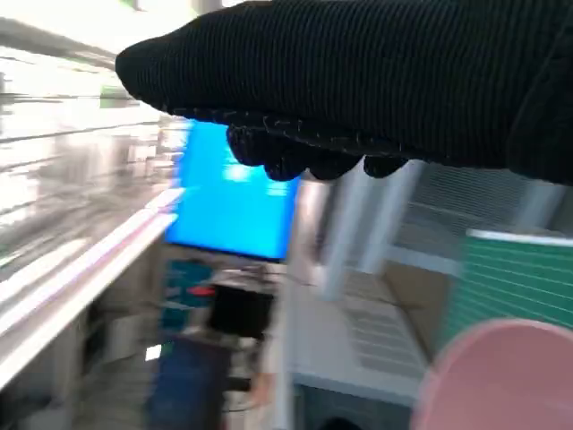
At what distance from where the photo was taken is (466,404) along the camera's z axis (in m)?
0.212

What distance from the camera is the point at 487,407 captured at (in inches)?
8.19

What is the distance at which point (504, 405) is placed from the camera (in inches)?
8.06
